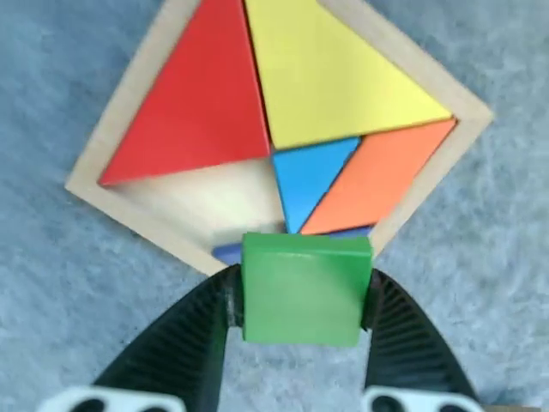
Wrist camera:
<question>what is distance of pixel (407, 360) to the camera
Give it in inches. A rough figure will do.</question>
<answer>Approx. 3 in</answer>
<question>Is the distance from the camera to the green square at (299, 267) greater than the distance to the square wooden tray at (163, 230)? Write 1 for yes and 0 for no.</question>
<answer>0</answer>
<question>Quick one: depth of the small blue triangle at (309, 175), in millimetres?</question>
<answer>Approx. 153 mm</answer>
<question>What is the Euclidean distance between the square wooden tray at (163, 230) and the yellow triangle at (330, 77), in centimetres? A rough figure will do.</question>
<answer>Approx. 9 cm</answer>
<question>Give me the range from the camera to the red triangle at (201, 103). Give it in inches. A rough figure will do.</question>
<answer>Approx. 6 in</answer>
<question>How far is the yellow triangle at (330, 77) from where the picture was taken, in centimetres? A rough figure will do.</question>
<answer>Approx. 14 cm</answer>
